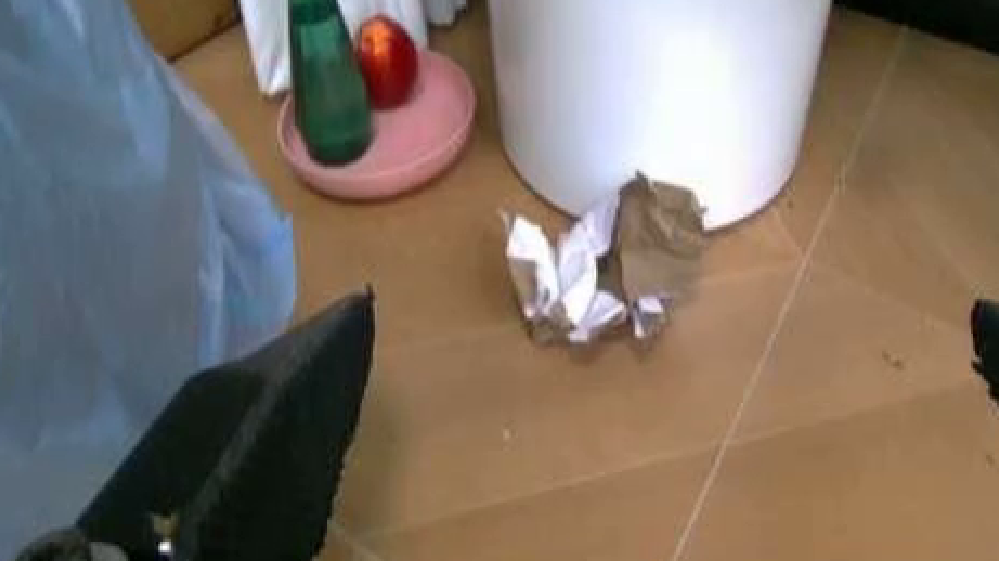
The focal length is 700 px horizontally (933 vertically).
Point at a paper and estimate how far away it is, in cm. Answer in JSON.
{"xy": [627, 261], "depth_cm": 61.3}
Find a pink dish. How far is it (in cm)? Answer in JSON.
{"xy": [419, 137], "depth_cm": 79.3}
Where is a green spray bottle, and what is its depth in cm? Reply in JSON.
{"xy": [328, 83], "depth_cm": 72.8}
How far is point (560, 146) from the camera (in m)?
0.676
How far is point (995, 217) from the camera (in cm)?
72.3
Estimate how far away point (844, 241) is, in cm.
69.8
